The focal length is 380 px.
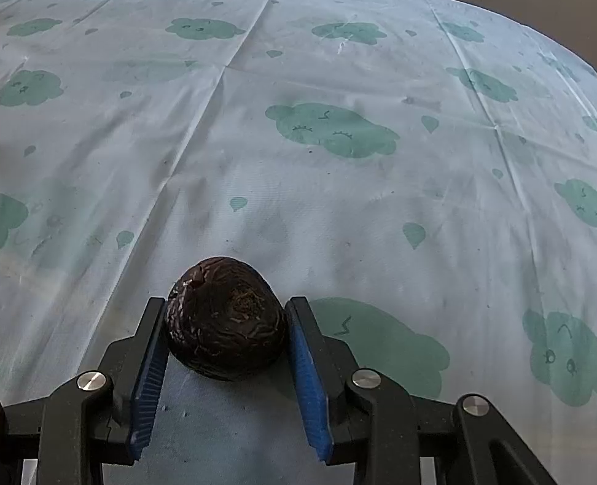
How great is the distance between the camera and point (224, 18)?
271mm

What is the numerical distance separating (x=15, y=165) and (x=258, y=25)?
21.3 centimetres

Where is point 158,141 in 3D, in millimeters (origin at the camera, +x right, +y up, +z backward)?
(-69, 50, -174)

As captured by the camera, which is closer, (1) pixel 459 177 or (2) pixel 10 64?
(1) pixel 459 177

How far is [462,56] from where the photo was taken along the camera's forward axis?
28.7 centimetres

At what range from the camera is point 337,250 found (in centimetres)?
15.0

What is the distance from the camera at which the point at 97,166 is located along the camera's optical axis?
15.9cm

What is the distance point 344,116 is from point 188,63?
0.110 m

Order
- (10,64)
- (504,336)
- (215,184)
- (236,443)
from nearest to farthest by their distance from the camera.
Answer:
1. (236,443)
2. (504,336)
3. (215,184)
4. (10,64)

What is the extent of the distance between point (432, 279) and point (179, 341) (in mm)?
101

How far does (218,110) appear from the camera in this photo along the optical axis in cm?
19.3

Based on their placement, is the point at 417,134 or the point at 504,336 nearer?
the point at 504,336

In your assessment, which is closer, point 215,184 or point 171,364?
point 171,364

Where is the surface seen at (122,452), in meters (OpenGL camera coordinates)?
(-0.033, -0.043, -0.061)

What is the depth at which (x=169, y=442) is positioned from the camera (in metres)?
0.100

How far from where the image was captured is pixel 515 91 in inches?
10.46

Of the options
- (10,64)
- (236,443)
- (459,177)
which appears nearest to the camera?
(236,443)

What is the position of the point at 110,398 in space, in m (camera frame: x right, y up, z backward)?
(-0.039, -0.035, -0.070)

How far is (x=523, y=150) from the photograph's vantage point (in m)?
0.214

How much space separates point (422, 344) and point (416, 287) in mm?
24

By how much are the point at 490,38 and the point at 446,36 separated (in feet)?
0.259

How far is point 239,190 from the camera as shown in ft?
0.528

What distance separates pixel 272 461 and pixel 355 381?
0.146 ft
